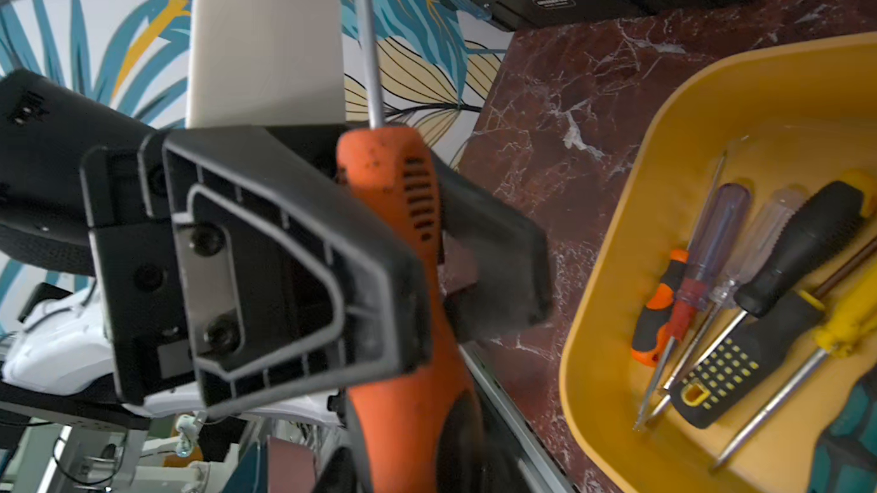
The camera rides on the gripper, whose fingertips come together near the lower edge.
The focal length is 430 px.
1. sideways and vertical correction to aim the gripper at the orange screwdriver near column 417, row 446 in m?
left 0.001, then up 0.026
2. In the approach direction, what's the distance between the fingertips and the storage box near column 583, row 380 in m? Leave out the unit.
0.161
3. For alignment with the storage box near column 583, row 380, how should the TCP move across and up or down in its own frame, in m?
right 0.110, then down 0.134
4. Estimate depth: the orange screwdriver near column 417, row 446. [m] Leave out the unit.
0.071
